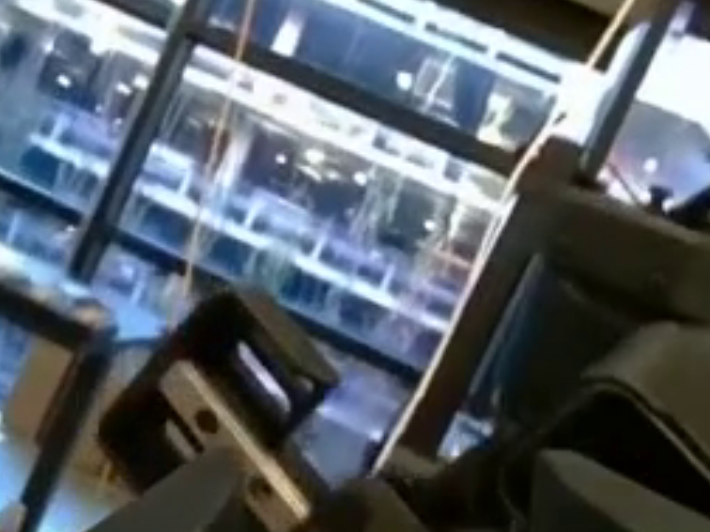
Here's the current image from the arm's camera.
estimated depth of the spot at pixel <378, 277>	346.5 cm.
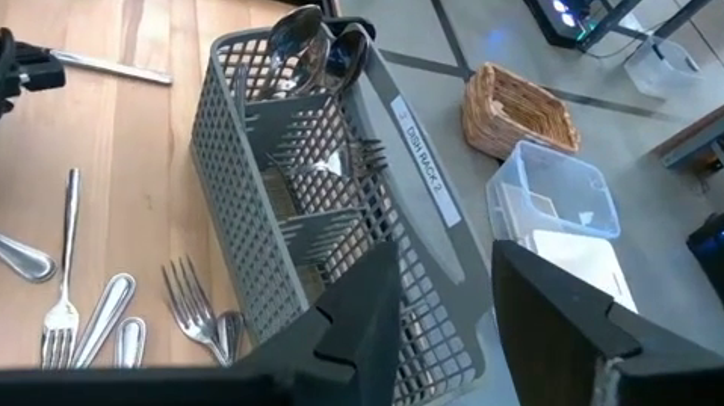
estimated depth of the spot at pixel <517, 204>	172.3 cm.
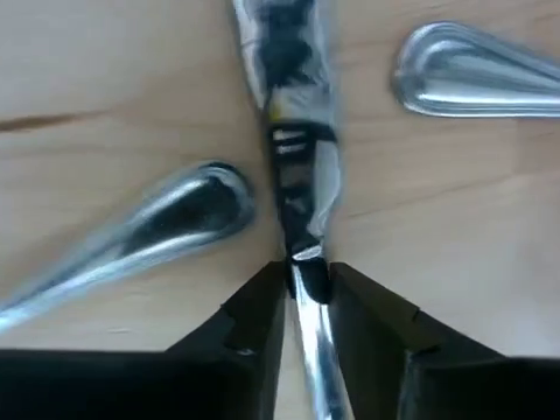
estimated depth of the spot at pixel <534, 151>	10.3 cm.
